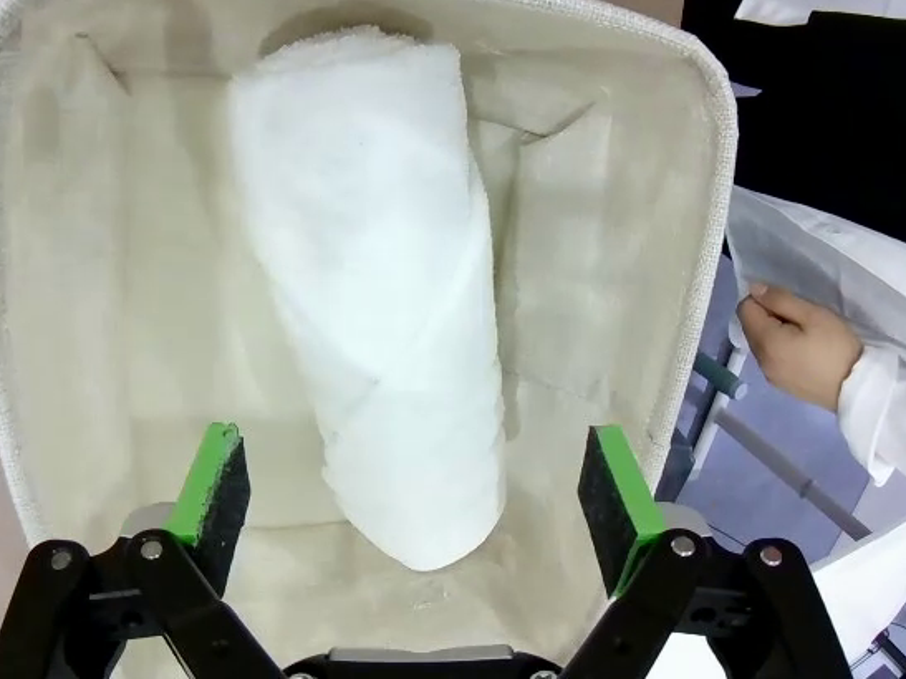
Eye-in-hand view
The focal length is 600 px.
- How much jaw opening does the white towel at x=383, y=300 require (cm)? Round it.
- Close to 8 centimeters.
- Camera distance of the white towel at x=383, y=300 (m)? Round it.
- 0.20 meters or so.
